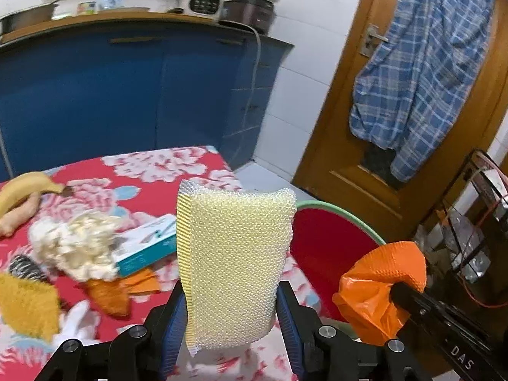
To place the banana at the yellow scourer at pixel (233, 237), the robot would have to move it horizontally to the right in the image.
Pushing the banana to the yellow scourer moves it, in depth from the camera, closer
